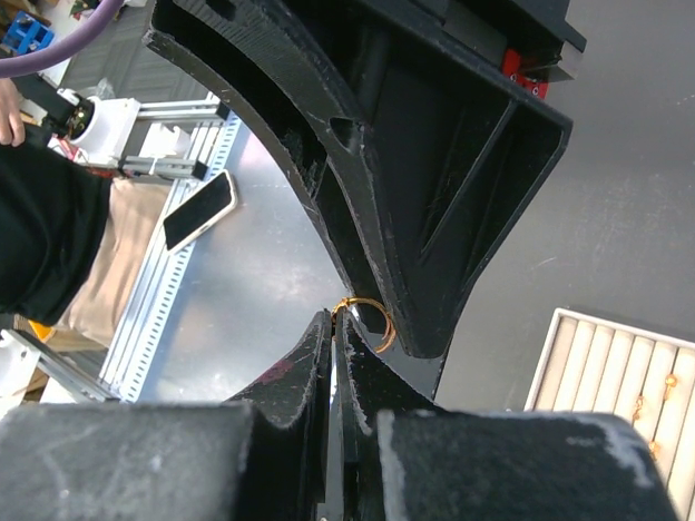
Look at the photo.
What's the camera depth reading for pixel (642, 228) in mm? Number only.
408
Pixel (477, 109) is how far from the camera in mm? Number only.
112
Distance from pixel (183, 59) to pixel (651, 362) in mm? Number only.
415
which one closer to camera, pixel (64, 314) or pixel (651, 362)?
pixel (651, 362)
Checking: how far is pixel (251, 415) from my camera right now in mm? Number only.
34
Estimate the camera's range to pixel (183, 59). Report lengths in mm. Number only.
113
